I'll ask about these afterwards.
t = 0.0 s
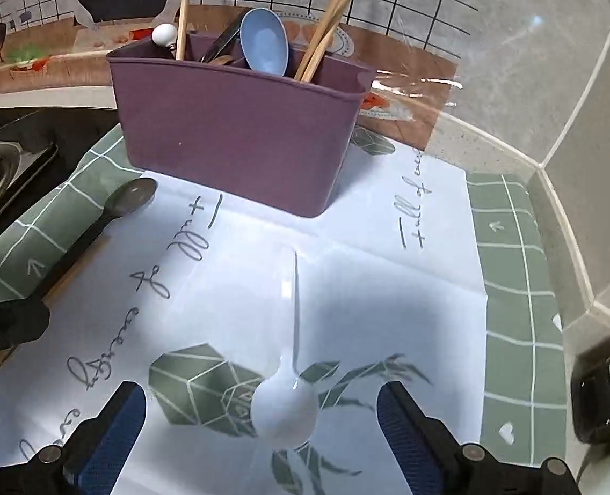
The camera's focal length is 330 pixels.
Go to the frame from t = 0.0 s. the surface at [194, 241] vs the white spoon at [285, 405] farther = The surface at [194, 241].
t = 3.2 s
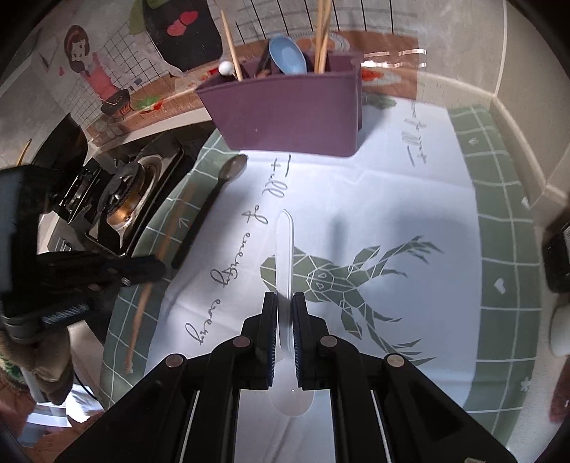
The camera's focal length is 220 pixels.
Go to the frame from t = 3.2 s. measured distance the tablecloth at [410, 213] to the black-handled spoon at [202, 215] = 8.8 inches.
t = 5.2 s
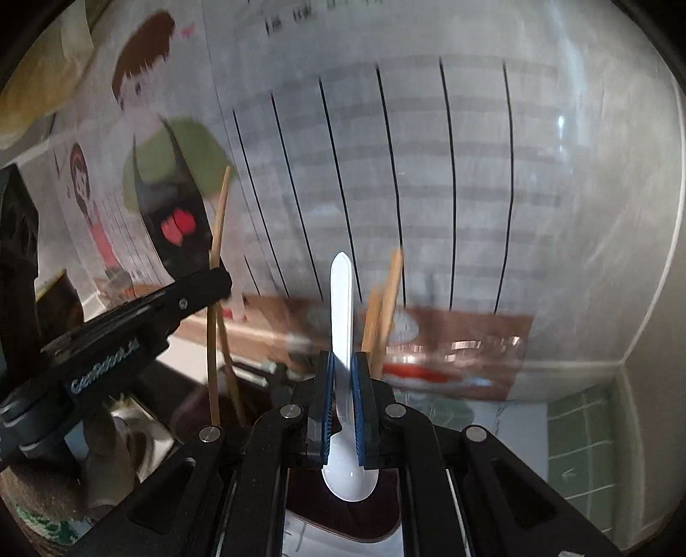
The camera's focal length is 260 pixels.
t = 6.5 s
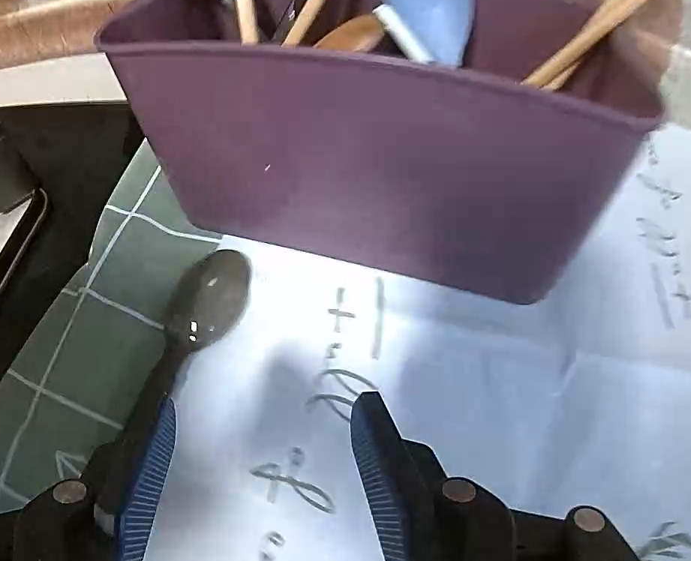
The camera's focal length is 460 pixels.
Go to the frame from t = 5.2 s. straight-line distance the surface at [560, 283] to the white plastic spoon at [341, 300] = 6.9 inches.
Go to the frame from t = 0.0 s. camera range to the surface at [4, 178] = 8.8 inches.
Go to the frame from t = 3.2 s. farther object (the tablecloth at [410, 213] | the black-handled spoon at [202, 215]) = The black-handled spoon.
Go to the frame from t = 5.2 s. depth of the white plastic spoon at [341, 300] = 5.2 inches.
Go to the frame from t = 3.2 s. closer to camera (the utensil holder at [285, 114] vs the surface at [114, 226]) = The utensil holder at [285, 114].
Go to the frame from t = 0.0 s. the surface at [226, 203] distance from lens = 9.7 inches.
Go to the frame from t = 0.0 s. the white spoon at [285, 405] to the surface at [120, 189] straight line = 8.1 inches.
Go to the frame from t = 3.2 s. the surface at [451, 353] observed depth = 4.7 inches.
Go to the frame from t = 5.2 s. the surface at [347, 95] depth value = 5.5 inches.
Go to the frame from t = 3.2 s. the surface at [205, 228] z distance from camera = 9.3 inches.
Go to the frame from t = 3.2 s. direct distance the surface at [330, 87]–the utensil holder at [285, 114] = 2.4 inches.
